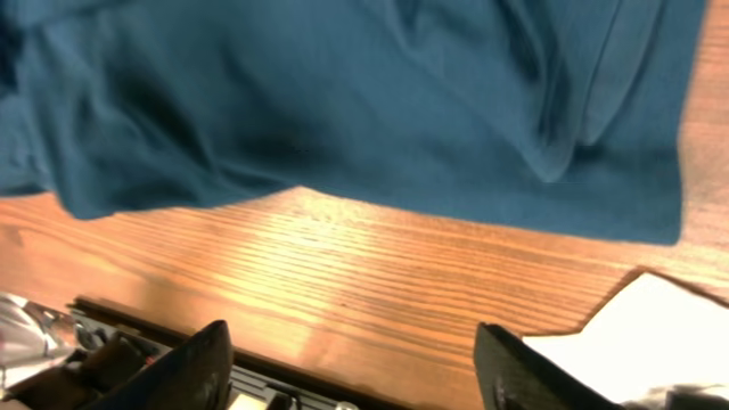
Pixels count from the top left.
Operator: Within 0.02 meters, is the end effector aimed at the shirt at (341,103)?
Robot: no
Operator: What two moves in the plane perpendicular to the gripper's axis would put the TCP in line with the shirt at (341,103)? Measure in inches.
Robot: 0.6 inches to the left / 1.2 inches up
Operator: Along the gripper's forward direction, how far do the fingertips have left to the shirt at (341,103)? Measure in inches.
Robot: 7.3 inches
